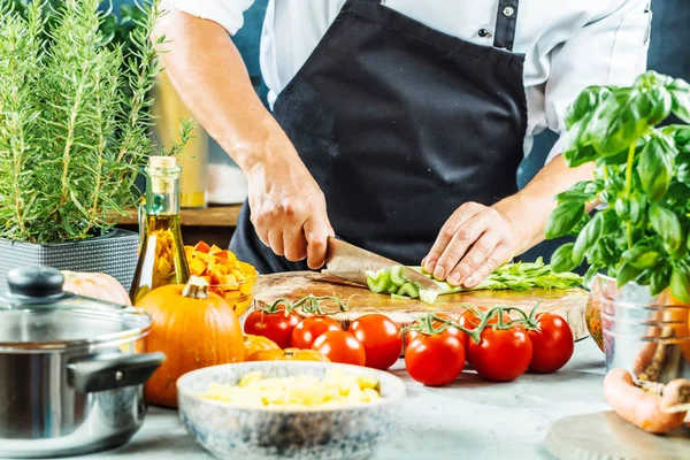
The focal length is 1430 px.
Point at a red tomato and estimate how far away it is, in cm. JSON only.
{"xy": [500, 353], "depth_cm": 144.0}
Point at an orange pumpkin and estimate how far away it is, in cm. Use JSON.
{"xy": [188, 335], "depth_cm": 130.8}
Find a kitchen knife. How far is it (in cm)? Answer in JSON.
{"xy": [372, 261], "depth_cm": 194.7}
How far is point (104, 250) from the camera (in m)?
1.556
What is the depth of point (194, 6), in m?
2.101
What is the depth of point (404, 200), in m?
2.195
